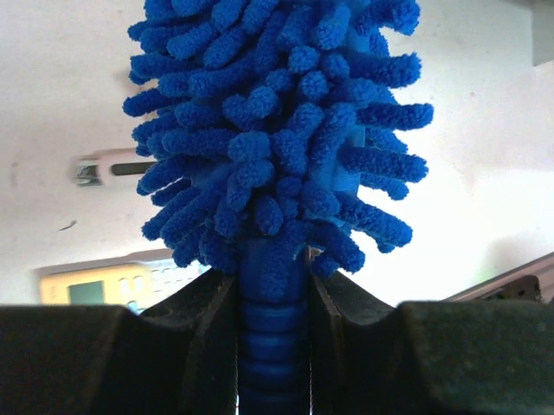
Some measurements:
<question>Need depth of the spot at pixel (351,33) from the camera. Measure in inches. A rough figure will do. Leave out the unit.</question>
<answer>4</answer>
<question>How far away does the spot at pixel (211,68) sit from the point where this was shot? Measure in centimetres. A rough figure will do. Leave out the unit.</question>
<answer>10</answer>
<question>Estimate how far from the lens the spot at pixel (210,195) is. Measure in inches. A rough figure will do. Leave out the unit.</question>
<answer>4</answer>
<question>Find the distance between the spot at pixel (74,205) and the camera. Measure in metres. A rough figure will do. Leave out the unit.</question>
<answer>0.26</answer>
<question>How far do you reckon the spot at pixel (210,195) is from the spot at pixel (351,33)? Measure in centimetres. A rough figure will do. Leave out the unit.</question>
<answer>6</answer>
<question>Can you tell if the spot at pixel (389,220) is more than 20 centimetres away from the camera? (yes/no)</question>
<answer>No.</answer>
